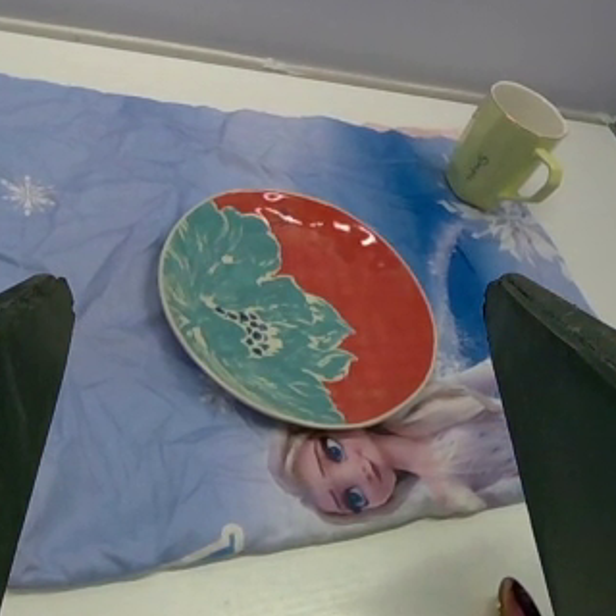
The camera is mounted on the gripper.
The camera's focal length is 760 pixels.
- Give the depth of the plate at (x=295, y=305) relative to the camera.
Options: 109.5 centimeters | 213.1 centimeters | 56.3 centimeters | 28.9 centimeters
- 56.3 centimeters
